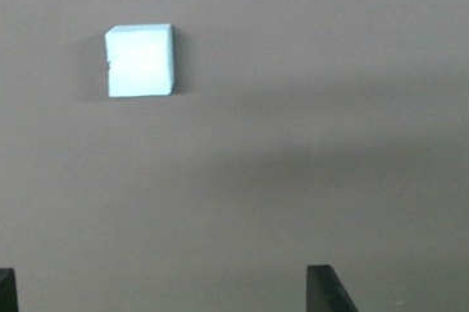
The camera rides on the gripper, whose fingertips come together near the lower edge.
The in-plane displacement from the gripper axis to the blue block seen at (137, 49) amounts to 4.4 centimetres to the left and 9.4 centimetres up.
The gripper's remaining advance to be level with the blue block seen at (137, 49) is 31.4 centimetres.
